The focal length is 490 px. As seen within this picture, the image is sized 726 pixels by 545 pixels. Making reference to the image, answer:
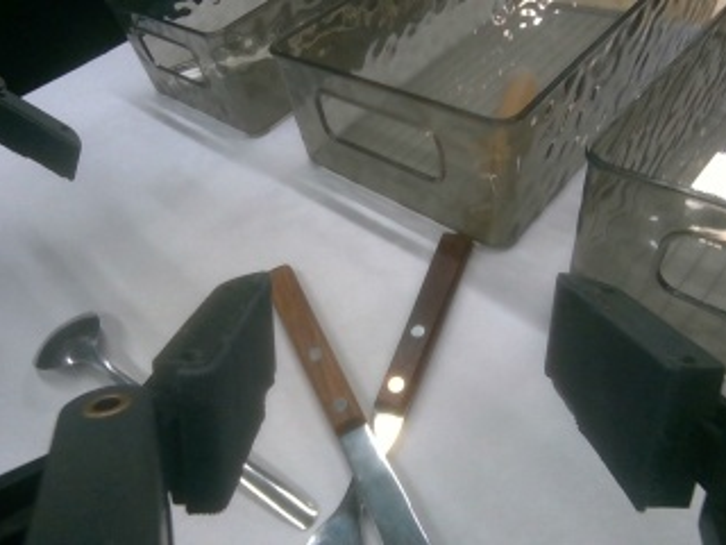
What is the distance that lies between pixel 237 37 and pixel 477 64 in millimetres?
171

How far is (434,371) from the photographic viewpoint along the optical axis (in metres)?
0.212

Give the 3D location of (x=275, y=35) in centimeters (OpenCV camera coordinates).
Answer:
(-5.7, -15.6, 32.4)

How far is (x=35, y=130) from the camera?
221mm

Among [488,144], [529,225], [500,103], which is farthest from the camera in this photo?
[500,103]

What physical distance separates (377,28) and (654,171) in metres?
0.190

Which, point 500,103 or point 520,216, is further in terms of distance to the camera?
point 500,103

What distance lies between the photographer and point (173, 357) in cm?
7.0

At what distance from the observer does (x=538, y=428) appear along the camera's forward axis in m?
0.188

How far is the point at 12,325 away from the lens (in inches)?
10.91

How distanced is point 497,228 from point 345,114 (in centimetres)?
10.0

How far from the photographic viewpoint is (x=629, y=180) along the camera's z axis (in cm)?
16.1

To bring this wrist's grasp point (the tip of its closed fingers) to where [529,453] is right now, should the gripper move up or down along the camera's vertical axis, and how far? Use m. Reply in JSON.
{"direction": "down", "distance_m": 0.061}

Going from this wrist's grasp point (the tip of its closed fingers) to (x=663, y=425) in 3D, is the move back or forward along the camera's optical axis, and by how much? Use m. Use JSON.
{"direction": "back", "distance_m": 0.043}

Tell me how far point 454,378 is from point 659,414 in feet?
0.462

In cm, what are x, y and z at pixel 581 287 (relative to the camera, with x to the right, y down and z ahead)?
(4.1, 0.3, 9.1)

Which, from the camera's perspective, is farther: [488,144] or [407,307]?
[407,307]

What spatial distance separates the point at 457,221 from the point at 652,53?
0.492 ft

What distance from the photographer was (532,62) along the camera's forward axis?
13.77 inches

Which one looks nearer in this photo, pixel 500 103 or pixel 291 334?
pixel 291 334

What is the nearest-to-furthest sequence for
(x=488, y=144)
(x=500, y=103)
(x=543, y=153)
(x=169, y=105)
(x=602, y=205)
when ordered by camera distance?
1. (x=602, y=205)
2. (x=488, y=144)
3. (x=543, y=153)
4. (x=500, y=103)
5. (x=169, y=105)

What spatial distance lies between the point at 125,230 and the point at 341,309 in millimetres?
163

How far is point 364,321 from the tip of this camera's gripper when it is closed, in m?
0.124

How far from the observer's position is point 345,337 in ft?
0.758

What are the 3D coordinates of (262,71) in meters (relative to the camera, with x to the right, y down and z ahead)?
(-0.067, -0.134, 0.329)

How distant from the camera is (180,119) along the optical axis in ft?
1.280

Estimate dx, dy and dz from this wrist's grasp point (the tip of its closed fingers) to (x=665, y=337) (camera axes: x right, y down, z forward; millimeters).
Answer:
(36, 3, -38)
